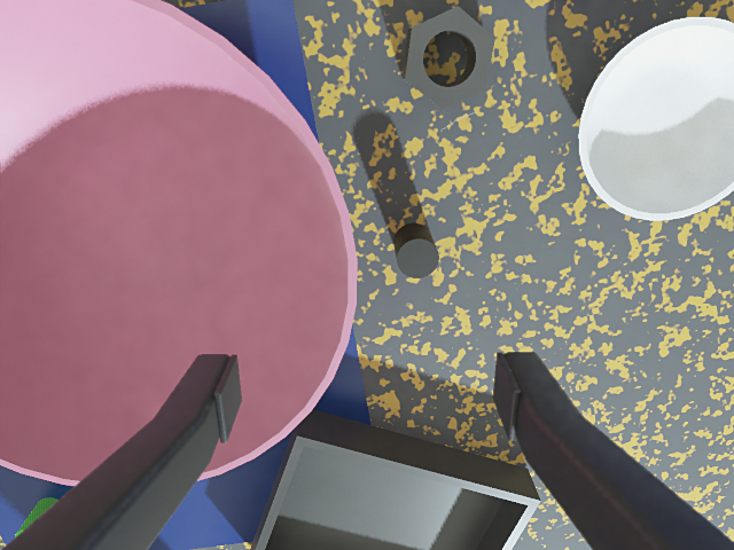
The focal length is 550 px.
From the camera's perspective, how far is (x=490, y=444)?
301mm

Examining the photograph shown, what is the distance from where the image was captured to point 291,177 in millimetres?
216

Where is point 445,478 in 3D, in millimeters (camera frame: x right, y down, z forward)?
(40, 104, 278)

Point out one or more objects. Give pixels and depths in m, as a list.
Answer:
- cap (415, 251): 0.233 m
- bowl (155, 234): 0.247 m
- nut (475, 62): 0.211 m
- tray (389, 499): 0.310 m

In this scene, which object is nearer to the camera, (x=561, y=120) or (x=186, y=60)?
(x=186, y=60)

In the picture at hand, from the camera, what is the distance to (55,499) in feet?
1.017

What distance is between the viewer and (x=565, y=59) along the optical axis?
22.6 cm

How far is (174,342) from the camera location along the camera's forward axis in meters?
0.260

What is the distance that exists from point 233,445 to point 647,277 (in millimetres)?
206

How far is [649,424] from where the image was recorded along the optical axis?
0.298m

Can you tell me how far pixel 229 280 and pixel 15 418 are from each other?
10.4 cm

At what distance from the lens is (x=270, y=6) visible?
217 mm

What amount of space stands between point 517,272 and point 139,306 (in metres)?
0.181

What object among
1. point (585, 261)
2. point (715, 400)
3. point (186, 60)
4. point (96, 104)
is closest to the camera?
point (186, 60)

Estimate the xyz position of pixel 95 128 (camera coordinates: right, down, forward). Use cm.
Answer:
(-11.3, -6.1, 22.8)

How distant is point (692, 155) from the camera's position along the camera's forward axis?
0.238 metres

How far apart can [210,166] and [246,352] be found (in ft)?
0.275

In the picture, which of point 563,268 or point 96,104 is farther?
point 563,268
